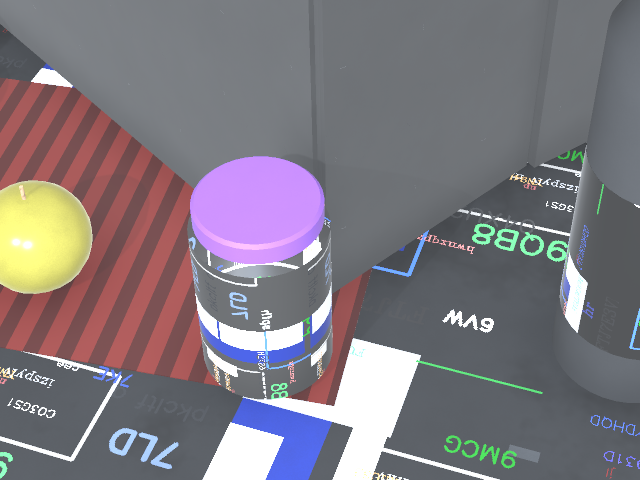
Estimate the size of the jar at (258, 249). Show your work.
Actual size: about 14.4 cm
Edge pixels: (257, 156), (262, 398)
Size in pixels = sqrt((262 - 257)^2 + (398 - 156)^2) = 242 px
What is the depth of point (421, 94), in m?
0.733
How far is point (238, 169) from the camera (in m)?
0.677
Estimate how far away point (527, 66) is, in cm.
79.7
